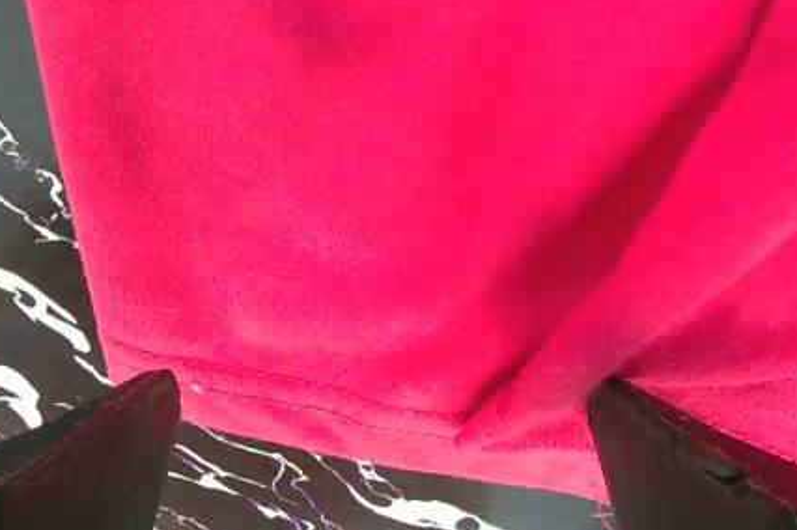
Input: Where is the red cloth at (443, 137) left-right relative to the gripper fingers, and how far, in cm? Reply in plain English.
Output: Should be 0.9 cm right.
Input: How far must the end effector move forward until its tips are level with the red cloth, in cm? Reply in plain English.
Output: 1.2 cm from the fingertips.
